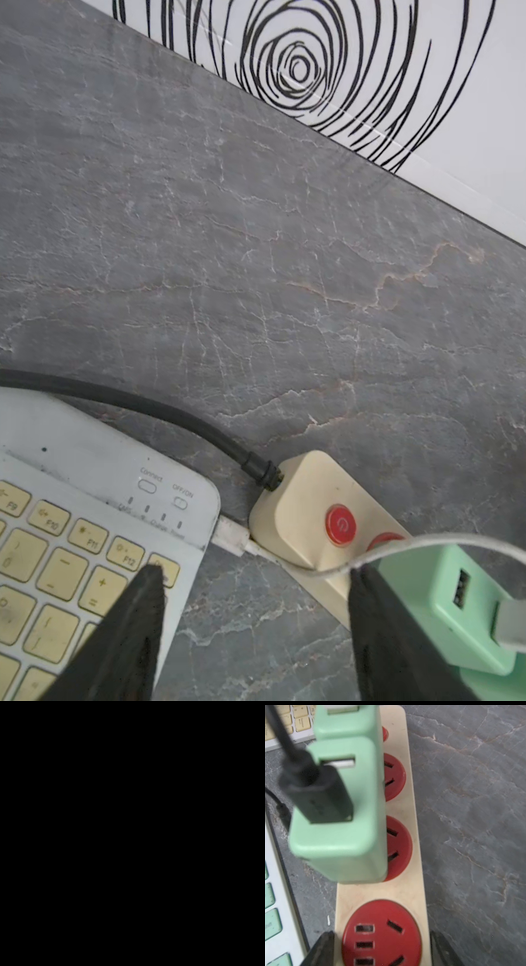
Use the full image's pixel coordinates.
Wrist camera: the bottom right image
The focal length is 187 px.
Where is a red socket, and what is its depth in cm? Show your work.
Location: (382, 946)
Edge pixels: (342, 950), (421, 946)
Size in the image = √((421 - 342)² + (950 - 946)²) = 79 px
Actual size ≈ 3.6 cm
Depth = focal length × actual size / size in the image = 187 × 3.6 / 79 = 8.5 cm
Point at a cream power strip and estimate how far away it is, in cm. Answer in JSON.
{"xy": [407, 895], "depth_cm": 9.5}
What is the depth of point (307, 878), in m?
0.129
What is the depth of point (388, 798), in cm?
11.5
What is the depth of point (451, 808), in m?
0.144
